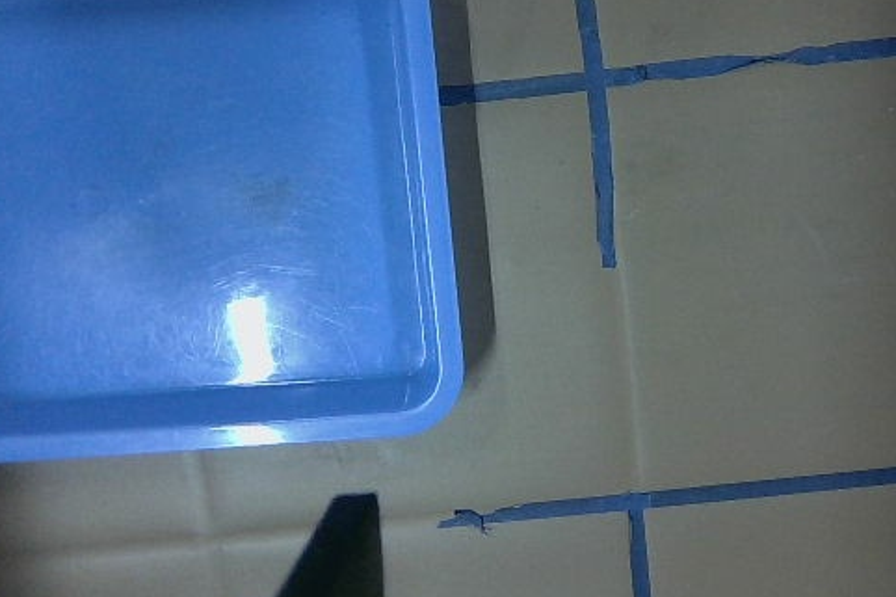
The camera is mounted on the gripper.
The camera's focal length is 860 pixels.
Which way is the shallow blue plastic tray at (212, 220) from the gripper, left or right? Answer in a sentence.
Relative to the end effector, the shallow blue plastic tray falls on the left.

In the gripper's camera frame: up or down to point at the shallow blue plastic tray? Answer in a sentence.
To aim directly at the shallow blue plastic tray, the end effector must shift, in its own camera frame, up.

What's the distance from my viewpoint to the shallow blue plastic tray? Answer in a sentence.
As far as I can tell, the shallow blue plastic tray is 467 mm from the camera.

